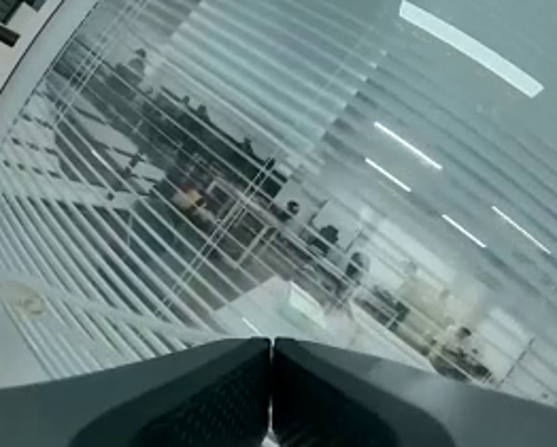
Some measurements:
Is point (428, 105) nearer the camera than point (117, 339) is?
yes

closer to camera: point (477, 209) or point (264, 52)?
point (477, 209)

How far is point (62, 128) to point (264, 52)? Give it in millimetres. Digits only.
371

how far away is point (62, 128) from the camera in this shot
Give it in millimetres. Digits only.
477

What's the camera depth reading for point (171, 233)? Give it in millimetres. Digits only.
421

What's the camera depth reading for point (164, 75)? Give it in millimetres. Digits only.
434

